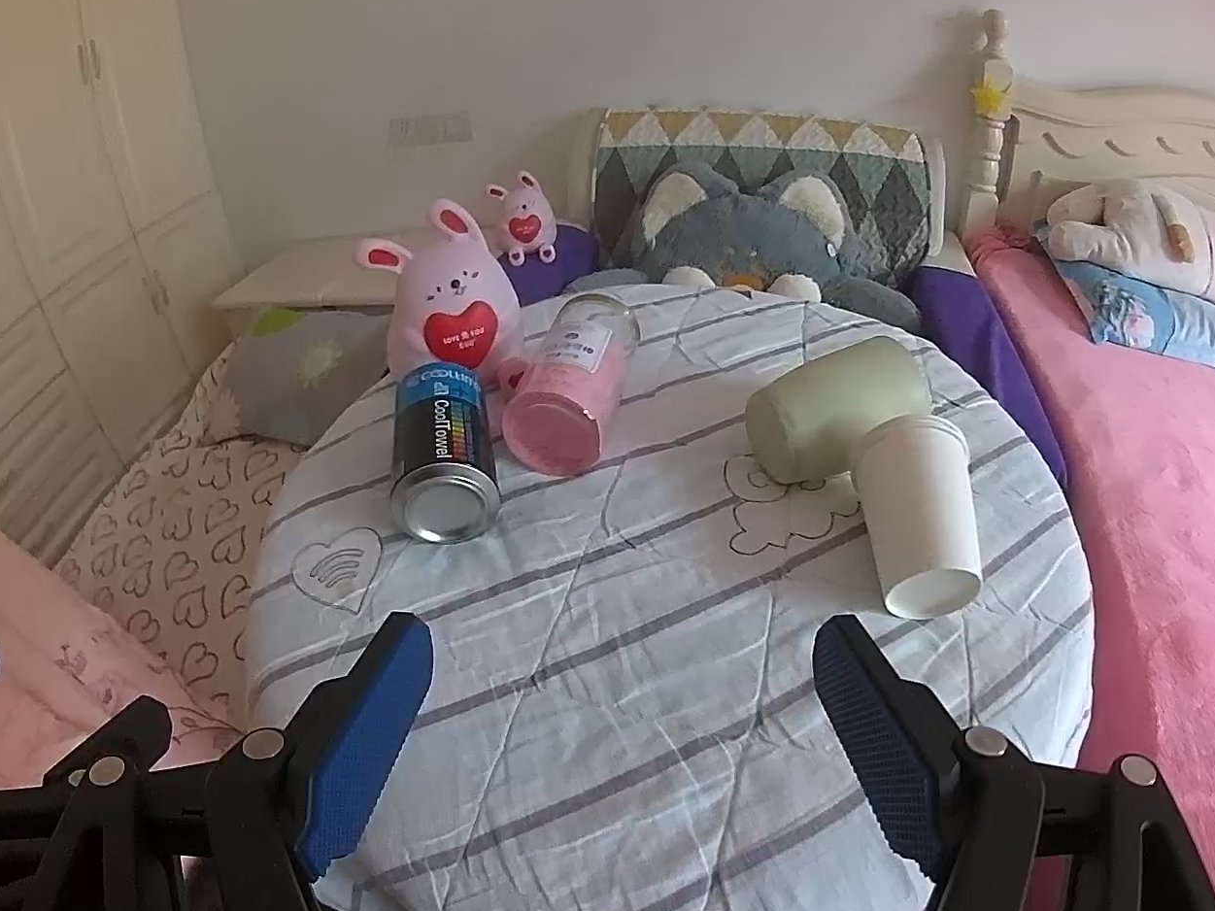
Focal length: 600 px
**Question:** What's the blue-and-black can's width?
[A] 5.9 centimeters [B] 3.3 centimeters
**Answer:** [A] 5.9 centimeters

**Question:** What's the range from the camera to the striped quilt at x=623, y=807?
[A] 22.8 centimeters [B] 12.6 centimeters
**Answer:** [A] 22.8 centimeters

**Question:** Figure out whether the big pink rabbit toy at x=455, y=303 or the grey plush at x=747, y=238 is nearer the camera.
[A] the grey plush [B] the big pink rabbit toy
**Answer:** [B] the big pink rabbit toy

